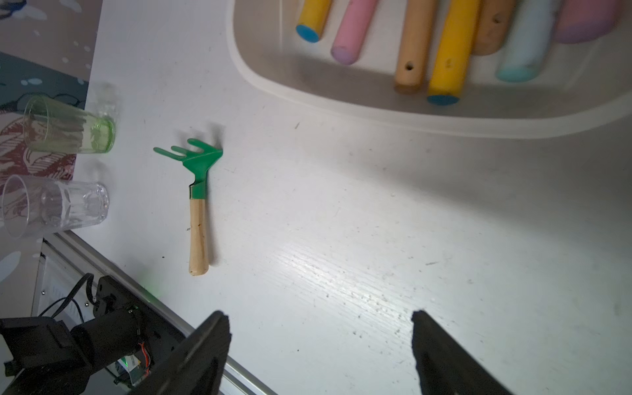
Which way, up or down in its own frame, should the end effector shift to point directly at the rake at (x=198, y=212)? down
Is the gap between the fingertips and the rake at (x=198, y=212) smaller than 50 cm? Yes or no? yes
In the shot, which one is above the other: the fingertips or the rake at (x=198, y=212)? the rake at (x=198, y=212)
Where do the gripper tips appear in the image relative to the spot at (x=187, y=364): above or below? above
